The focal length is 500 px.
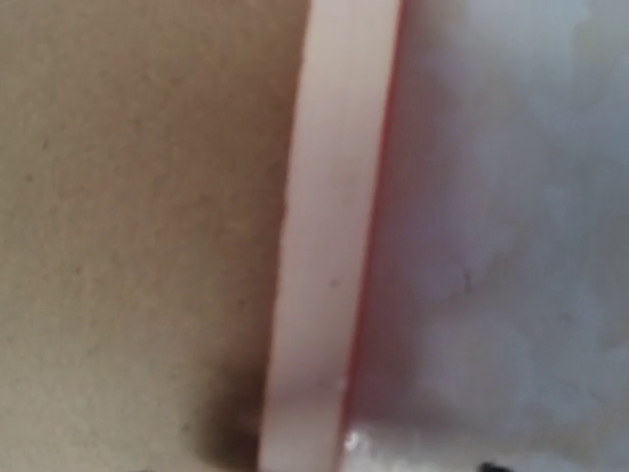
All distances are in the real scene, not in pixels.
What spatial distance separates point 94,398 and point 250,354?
45 millimetres

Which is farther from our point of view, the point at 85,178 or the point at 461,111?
the point at 85,178

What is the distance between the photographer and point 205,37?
0.110 metres

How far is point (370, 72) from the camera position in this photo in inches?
3.90

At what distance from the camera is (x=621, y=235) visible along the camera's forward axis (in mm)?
95

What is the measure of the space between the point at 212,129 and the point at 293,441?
73 millimetres

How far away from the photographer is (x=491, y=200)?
10.0cm

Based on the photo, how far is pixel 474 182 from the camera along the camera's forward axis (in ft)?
0.329

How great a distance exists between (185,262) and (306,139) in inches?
1.61

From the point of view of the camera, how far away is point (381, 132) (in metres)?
0.100

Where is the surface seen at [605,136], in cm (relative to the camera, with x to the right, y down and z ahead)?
(6.1, -2.1, 9.3)

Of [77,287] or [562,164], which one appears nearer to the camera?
[562,164]

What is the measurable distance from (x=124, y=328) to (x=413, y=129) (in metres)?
0.083

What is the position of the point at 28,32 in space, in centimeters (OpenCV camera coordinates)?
(-7.4, -5.3, 11.6)

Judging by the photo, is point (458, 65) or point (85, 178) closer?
point (458, 65)

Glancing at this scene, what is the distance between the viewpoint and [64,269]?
12.1cm

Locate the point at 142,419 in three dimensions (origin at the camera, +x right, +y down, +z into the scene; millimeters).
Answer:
(-42, 46, 118)

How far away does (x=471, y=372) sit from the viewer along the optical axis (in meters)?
0.106

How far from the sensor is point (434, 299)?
0.105 m

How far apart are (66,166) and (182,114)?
0.034 meters
